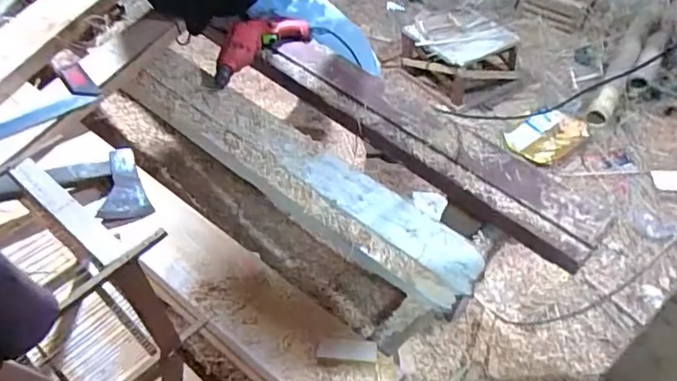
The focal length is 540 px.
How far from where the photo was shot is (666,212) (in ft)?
5.62

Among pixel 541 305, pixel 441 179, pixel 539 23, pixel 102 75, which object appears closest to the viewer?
pixel 441 179

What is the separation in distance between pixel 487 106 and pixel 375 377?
1653mm

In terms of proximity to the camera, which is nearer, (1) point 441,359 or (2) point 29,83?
(2) point 29,83

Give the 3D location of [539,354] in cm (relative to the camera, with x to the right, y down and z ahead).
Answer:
(49.3, 40.2, 131.7)

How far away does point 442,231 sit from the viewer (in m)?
0.90

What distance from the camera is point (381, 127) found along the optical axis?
3.390ft

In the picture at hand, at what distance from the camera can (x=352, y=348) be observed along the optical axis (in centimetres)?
68.0

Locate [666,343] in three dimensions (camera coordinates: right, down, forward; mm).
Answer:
(684, 319, 1123)

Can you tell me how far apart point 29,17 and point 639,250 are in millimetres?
1715

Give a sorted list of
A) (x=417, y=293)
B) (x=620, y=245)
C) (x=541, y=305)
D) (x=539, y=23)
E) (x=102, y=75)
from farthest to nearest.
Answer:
(x=539, y=23) → (x=620, y=245) → (x=541, y=305) → (x=102, y=75) → (x=417, y=293)

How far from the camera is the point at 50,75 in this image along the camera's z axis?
1.01 metres

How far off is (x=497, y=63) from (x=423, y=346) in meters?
1.27

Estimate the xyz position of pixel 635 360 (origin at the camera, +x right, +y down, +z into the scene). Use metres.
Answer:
(0.646, 0.371, 1.172)

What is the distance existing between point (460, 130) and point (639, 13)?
1937 millimetres

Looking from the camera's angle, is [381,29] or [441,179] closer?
[441,179]

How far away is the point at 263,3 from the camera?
1140mm

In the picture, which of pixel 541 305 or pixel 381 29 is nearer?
pixel 541 305

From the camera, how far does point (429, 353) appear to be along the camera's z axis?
4.124 feet

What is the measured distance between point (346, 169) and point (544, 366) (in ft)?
2.42

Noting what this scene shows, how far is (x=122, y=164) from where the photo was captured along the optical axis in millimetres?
873

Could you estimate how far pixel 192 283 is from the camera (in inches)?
30.42

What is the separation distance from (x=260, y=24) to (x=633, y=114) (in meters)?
1.48
